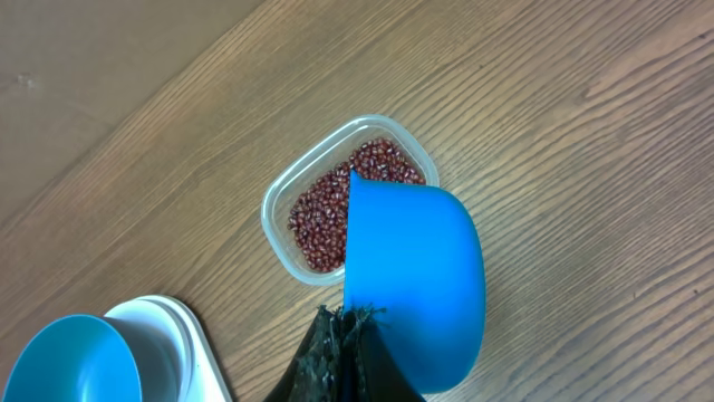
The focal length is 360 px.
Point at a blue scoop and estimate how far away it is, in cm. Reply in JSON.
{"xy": [415, 275], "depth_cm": 10.0}
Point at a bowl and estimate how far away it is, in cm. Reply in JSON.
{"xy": [368, 127], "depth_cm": 34.3}
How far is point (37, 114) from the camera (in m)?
0.46
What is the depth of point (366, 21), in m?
0.44
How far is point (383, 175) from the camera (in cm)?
34.9
